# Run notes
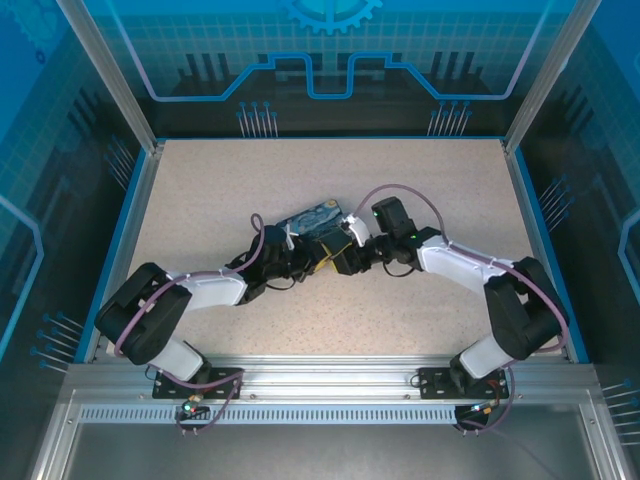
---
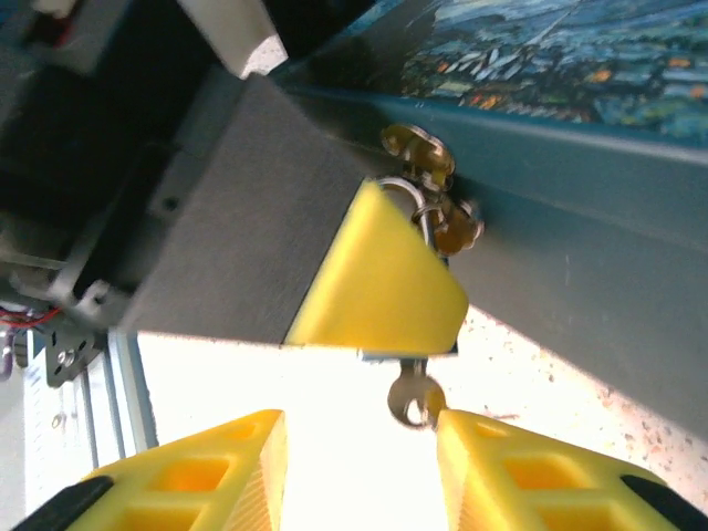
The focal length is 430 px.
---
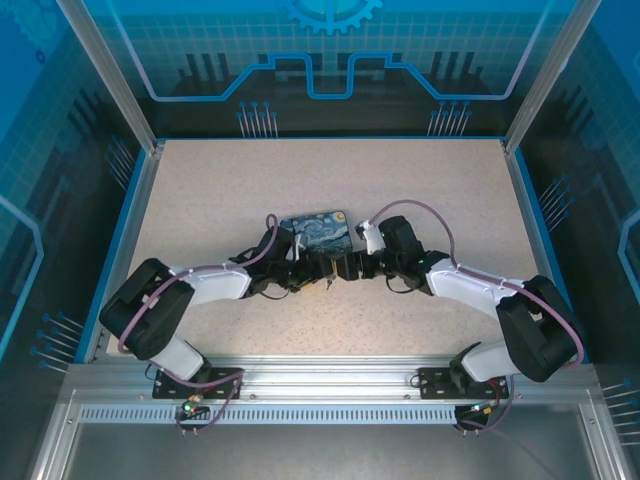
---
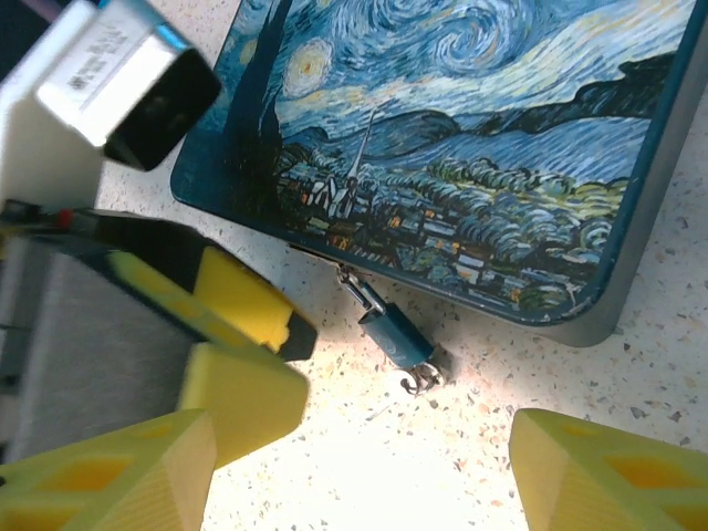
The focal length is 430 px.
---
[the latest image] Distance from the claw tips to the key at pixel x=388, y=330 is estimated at 75 millimeters.
